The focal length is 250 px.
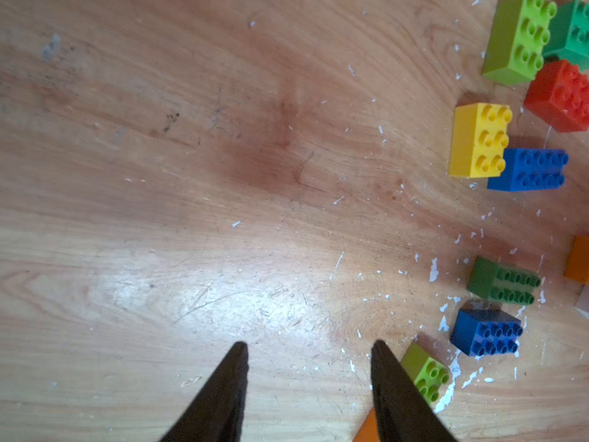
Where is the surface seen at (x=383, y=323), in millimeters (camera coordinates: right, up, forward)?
(73, -78, 199)

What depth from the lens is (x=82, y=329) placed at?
13.6 centimetres

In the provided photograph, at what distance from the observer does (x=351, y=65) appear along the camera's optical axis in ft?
0.486

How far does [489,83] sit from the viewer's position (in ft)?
0.600

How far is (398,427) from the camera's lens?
67 mm

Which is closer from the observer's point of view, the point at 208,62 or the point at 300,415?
the point at 208,62

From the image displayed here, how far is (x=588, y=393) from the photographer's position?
35.9cm

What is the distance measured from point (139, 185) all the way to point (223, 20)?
0.088 m

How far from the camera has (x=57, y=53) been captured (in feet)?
0.363

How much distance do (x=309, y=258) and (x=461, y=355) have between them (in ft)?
0.661

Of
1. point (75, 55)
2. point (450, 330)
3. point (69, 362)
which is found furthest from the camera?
point (450, 330)

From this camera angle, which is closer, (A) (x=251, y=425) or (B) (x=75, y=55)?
(B) (x=75, y=55)

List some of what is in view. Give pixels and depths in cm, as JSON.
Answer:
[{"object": "lime brick", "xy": [426, 373], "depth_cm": 19.9}]

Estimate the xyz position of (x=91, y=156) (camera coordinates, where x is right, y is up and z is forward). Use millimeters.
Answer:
(-95, 29, 122)

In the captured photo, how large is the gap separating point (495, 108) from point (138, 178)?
0.229 metres

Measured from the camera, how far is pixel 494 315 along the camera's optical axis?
0.744ft

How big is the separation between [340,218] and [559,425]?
19.40 inches

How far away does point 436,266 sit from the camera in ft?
0.673
